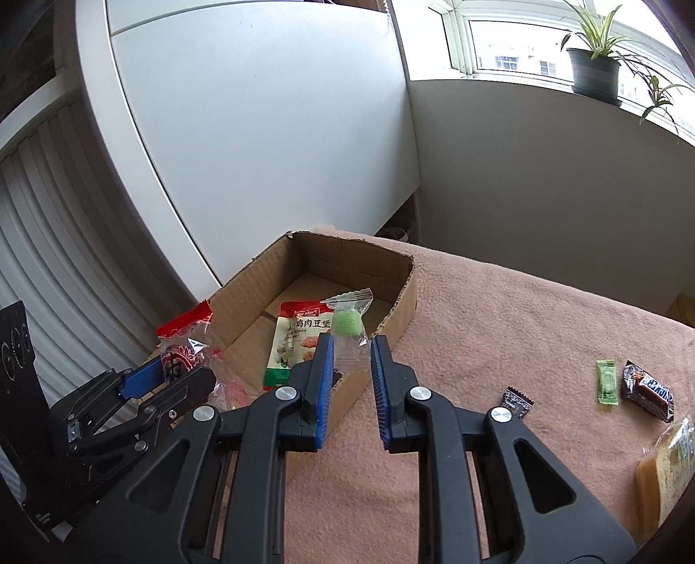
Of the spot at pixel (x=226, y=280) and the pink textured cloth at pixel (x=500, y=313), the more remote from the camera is the spot at pixel (x=226, y=280).
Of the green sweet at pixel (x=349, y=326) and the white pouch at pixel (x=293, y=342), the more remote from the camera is the white pouch.
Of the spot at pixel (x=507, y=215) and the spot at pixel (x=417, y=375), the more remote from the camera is the spot at pixel (x=507, y=215).
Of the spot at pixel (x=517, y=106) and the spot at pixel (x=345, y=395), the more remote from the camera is the spot at pixel (x=517, y=106).
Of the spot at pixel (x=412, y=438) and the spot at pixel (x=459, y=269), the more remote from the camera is the spot at pixel (x=459, y=269).
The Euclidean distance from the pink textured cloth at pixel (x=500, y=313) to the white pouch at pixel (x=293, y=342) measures 20 cm.
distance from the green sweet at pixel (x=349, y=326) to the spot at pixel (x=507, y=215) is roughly 69 cm
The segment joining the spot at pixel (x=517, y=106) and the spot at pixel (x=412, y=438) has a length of 68 cm.
